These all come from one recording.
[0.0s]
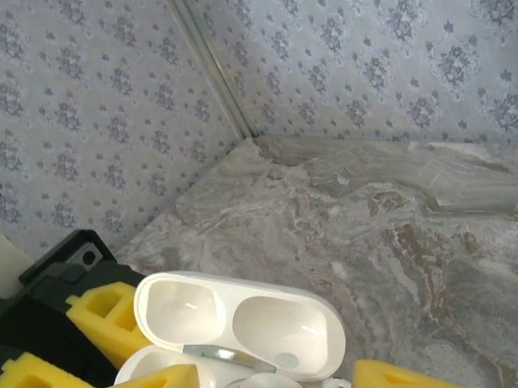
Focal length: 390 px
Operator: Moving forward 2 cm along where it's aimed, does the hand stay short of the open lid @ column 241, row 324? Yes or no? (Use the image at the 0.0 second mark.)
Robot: no
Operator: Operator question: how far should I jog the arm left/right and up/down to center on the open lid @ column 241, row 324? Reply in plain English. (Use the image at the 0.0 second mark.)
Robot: Move 0.9 cm left and 0.9 cm up.
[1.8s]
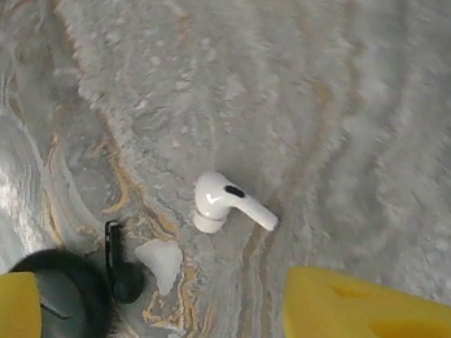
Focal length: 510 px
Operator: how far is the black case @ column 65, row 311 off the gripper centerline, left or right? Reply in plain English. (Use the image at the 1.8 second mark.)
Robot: I'd say 3.6 cm left.
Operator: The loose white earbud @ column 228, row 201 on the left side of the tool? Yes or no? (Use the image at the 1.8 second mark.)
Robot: no
